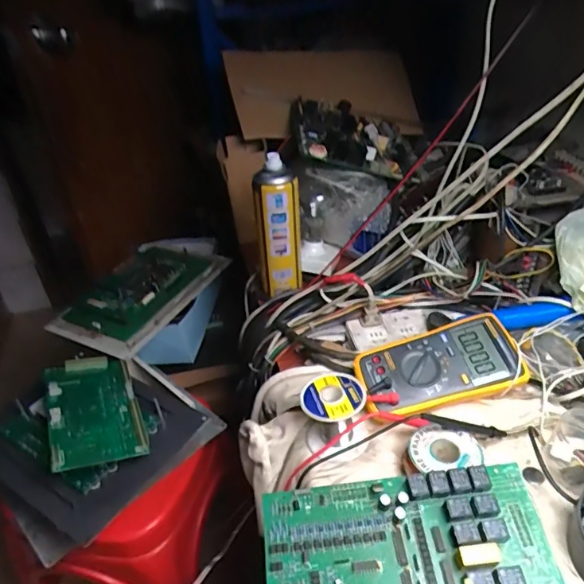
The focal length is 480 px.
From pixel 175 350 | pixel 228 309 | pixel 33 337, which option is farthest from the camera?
pixel 33 337

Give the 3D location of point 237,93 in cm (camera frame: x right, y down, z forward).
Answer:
(-9.7, -35.5, 86.3)

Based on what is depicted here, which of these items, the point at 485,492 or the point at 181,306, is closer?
the point at 485,492

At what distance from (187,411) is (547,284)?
0.551m

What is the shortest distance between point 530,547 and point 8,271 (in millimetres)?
1628

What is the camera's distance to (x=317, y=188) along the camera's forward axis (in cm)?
77.0

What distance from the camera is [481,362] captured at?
530 millimetres

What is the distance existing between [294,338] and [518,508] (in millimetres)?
326

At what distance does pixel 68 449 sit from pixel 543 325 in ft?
2.014

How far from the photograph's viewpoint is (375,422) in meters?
0.497

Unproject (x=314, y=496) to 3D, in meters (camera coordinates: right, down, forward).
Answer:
(0.020, 0.180, 0.425)

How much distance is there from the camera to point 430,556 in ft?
1.276

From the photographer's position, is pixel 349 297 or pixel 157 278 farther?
pixel 157 278

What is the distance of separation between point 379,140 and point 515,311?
0.388 meters

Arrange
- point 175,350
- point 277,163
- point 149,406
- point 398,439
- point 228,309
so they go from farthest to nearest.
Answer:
point 228,309
point 175,350
point 149,406
point 277,163
point 398,439

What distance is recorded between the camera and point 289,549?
0.400 metres

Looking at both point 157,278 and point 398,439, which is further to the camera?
point 157,278

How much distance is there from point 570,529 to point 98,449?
1.732 feet

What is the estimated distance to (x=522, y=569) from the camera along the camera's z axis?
37.7 cm

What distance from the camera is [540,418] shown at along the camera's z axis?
49.7 centimetres

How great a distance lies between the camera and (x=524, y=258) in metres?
0.661

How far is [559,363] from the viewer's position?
1.828 feet

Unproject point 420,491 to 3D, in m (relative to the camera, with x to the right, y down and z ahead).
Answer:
(0.108, 0.168, 0.406)
